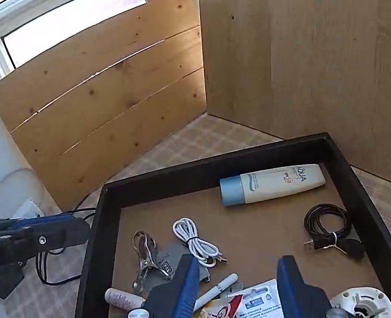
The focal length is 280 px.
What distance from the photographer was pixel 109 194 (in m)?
0.42

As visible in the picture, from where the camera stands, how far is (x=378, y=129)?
12.56 inches

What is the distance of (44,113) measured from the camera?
443 millimetres

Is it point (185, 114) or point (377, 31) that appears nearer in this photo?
point (377, 31)

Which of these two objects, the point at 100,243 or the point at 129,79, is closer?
the point at 100,243

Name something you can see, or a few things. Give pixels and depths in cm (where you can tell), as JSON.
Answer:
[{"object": "white sunscreen tube", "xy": [273, 184], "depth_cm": 35.6}, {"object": "white plug adapter", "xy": [363, 307], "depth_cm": 19.0}, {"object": "black-walled tray", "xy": [360, 199], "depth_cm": 27.8}, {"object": "white cable", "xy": [197, 238]}, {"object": "black cable", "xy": [330, 231]}]

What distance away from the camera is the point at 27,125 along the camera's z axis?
0.43m

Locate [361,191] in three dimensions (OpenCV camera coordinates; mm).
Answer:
(188, 34, 281)

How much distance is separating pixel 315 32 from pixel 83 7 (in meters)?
0.43

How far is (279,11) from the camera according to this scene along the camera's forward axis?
37.3 cm

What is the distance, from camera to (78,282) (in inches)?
14.02

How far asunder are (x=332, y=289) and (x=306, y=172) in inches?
6.40

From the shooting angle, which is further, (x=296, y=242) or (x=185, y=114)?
(x=185, y=114)

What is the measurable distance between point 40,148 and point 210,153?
0.31 metres

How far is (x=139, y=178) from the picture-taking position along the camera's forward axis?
0.41 metres

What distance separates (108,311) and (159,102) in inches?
15.52

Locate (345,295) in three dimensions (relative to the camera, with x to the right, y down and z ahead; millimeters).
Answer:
(126, 115, 196)

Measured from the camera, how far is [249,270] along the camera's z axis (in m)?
0.30
